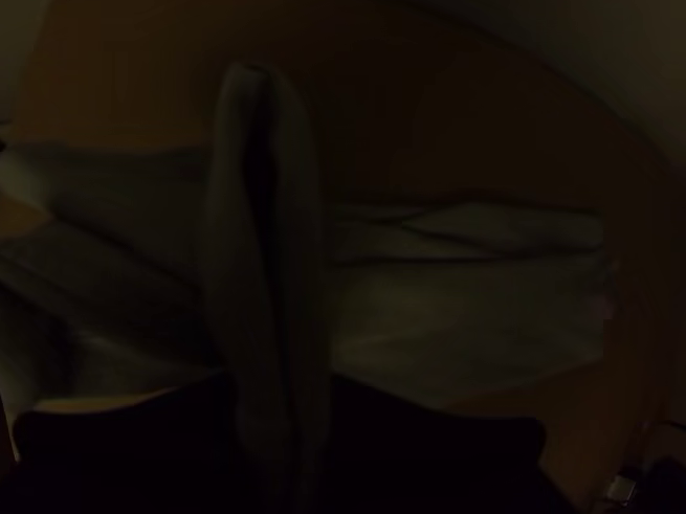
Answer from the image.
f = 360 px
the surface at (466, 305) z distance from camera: 24.7 cm
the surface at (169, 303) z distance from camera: 16.9 cm
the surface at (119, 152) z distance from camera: 22.2 cm
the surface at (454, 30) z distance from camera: 33.9 cm
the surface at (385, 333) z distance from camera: 22.5 cm
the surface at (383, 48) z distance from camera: 30.3 cm
